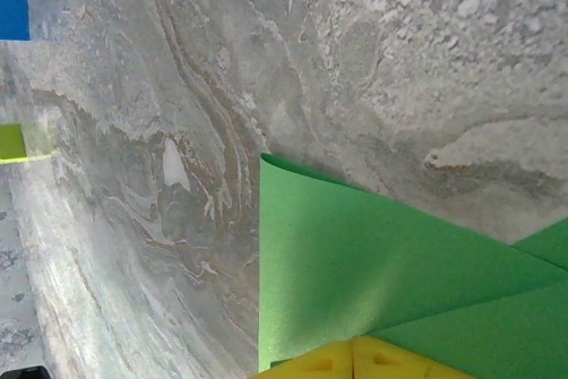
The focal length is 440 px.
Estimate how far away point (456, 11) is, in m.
0.07
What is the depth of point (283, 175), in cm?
10.1
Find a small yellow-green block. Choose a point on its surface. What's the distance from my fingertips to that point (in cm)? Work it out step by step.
Where the fingertips would meet: pixel (356, 361), depth ≈ 9.3 cm
Small yellow-green block: pixel (6, 136), depth ≈ 38.8 cm
Ahead = object depth - fingertip depth = 38.8 - 9.3 = 29.5 cm
Right of the fingertips ≈ -30.7 cm
Down from the fingertips ≈ -8.7 cm
Straight-line distance = sqrt(ahead^2 + right^2 + down^2) = sqrt(29.5^2 + (-30.7)^2 + (-8.7)^2) = 43.5 cm
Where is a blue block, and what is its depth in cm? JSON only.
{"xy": [8, 23], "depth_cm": 27.9}
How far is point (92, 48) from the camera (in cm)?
19.8
